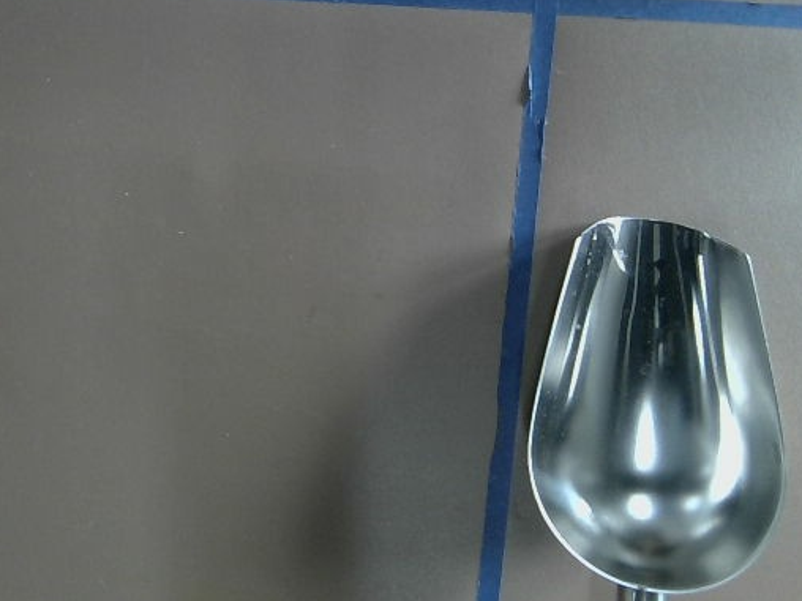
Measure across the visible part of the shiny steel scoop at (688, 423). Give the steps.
True size ≈ 9.9 cm
Opposite edges: (531, 423), (780, 423)
Size in pixels = 780 − 531 = 249 px
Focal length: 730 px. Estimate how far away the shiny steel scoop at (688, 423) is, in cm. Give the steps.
Distance = focal length × true size / size in pixels = 730 × 9.9 / 249 = 29.0 cm
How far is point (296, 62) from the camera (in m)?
0.339
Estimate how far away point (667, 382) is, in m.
0.305
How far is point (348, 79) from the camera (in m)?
0.337
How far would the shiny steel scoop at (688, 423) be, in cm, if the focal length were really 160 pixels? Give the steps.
Distance = focal length × true size / size in pixels = 160 × 9.9 / 249 = 6.4 cm
